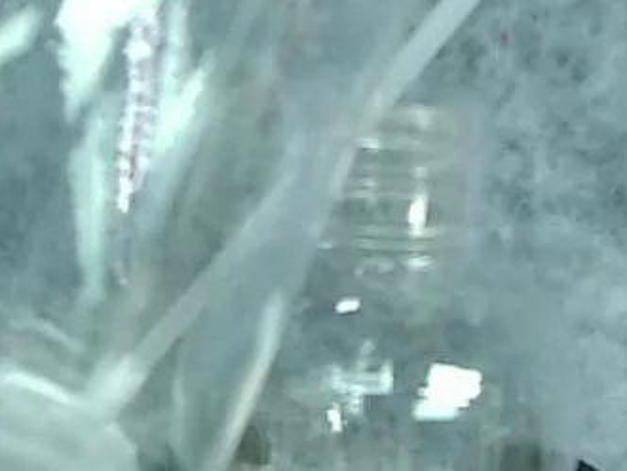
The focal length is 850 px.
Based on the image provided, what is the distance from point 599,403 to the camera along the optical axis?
119mm

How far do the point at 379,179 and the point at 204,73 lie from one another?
2.6 centimetres

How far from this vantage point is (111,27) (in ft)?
0.353

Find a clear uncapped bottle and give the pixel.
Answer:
(380,405)

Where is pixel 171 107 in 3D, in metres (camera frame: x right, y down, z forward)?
(-0.018, -0.016, 0.110)

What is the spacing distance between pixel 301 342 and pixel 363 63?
38mm

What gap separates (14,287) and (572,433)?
0.080 m

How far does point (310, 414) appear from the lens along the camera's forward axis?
0.118 meters

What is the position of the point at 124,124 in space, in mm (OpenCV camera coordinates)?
(-24, -14, 111)

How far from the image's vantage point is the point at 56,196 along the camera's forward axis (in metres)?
0.114

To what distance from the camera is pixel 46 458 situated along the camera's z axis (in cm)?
12.1

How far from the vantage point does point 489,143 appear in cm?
10.8

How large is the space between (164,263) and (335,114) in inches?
1.19

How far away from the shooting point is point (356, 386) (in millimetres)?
117

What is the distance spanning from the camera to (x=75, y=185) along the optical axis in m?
0.114
